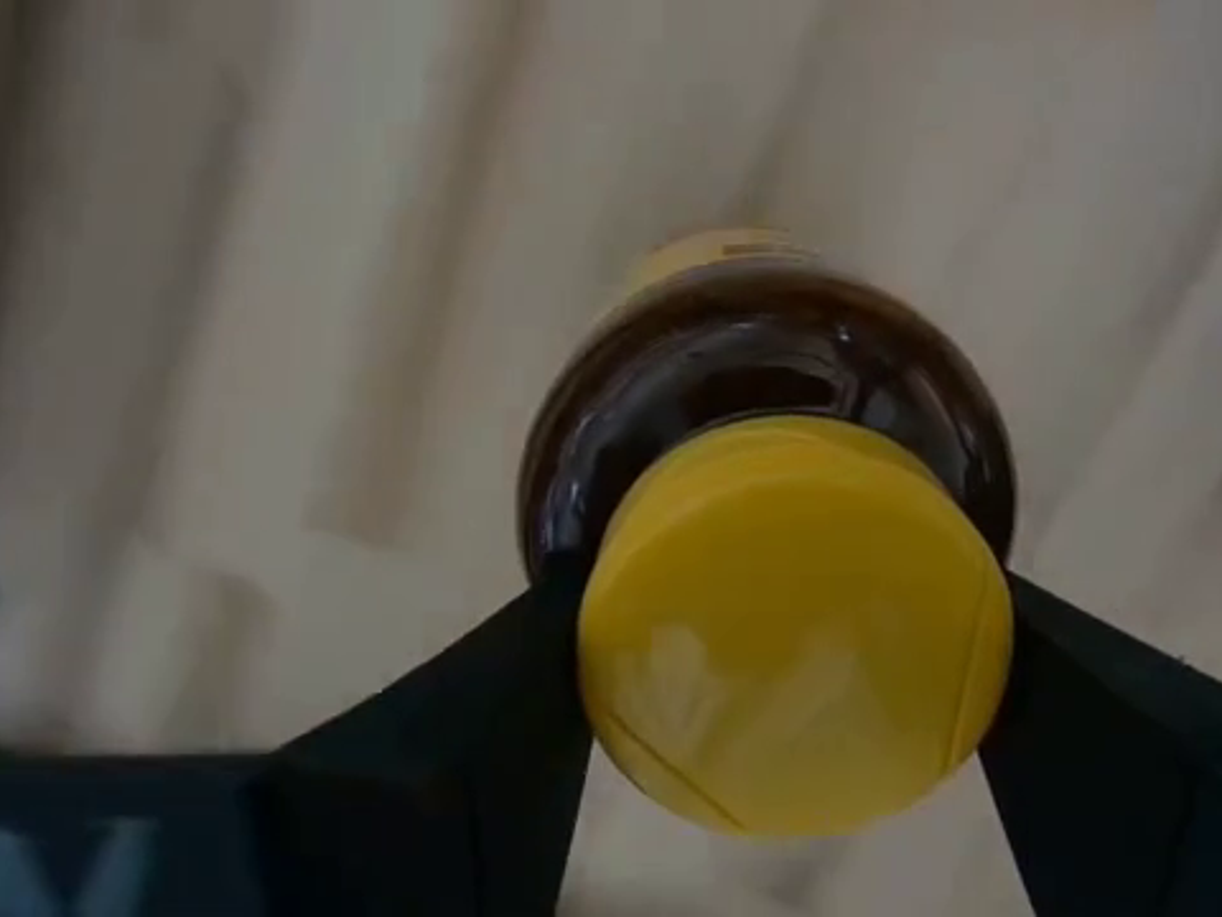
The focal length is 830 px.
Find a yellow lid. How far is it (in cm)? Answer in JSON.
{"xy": [795, 625], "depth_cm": 8.3}
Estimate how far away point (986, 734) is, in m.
0.09
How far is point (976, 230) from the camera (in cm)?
24.9
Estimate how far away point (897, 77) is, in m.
0.23
